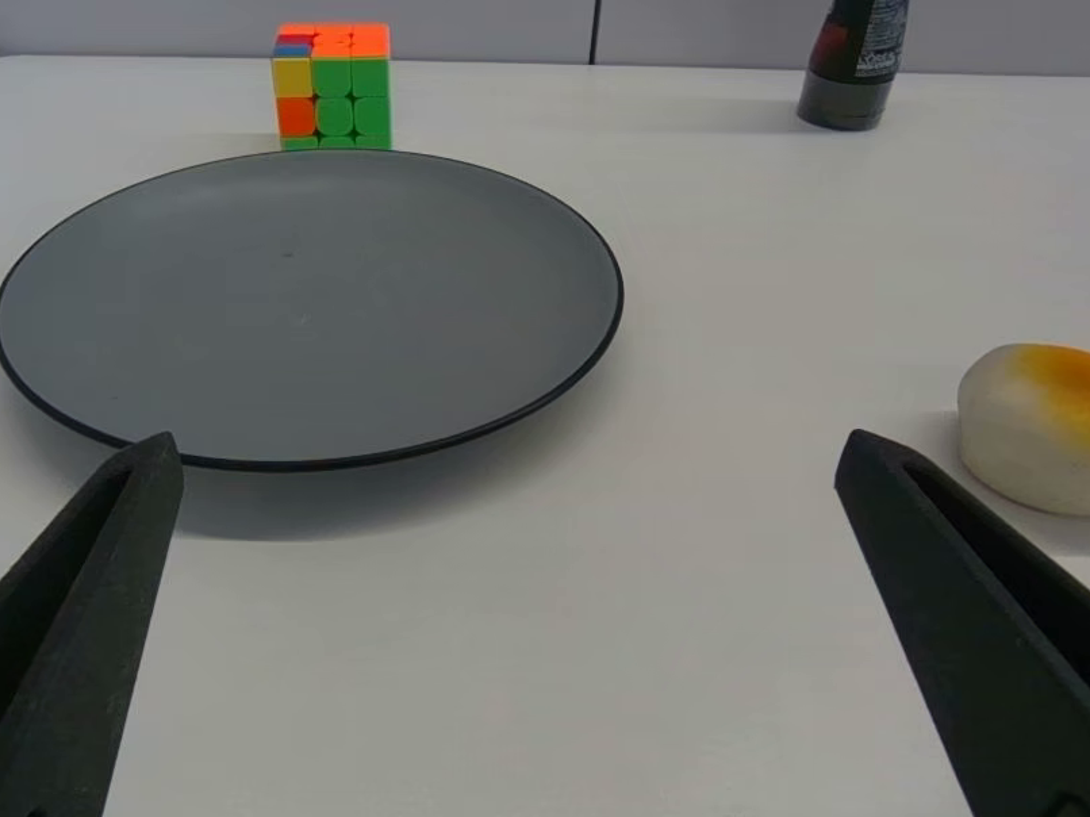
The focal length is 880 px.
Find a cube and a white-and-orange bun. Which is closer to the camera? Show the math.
Cube: at (330, 58), depth ≈ 40.4 cm
White-and-orange bun: at (1082, 434), depth ≈ 24.5 cm
Compare the depths: 24.5 < 40.4
Closer to the camera: white-and-orange bun
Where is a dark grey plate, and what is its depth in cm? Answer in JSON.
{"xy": [325, 309], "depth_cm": 33.3}
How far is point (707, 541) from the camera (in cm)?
25.2
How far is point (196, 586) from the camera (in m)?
0.24
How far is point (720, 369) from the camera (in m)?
0.32
